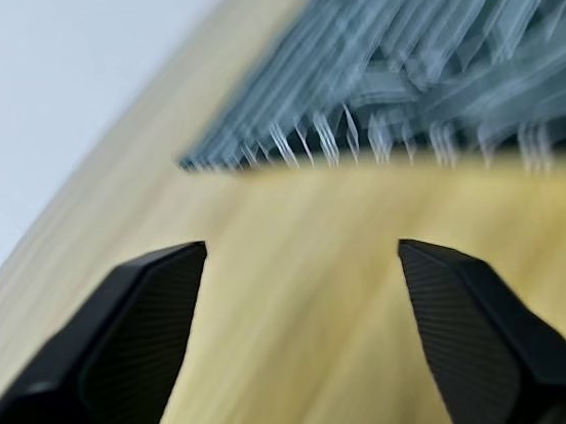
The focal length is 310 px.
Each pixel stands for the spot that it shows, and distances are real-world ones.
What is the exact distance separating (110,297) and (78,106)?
0.675 m

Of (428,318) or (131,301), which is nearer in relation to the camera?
(131,301)

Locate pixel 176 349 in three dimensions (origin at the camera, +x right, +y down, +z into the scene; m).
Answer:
(-0.027, 0.035, 0.076)

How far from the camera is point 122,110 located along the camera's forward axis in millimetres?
640

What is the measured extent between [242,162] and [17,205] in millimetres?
535

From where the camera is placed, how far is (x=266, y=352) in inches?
6.08

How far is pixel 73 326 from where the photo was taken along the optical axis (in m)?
0.056

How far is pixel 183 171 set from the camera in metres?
0.344

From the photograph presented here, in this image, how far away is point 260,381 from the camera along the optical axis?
14.7 cm

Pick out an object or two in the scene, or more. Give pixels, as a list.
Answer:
- shirt (434, 65)

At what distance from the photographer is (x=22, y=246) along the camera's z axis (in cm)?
53.5

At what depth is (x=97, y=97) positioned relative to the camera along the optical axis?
2.008ft

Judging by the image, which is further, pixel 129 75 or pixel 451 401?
pixel 129 75

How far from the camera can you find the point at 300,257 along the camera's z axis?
18.3 centimetres

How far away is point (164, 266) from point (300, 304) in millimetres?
103

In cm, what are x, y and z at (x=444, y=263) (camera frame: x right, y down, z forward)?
(3.7, 1.2, 7.2)

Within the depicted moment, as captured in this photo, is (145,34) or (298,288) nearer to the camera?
(298,288)

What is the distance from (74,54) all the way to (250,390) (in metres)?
0.671
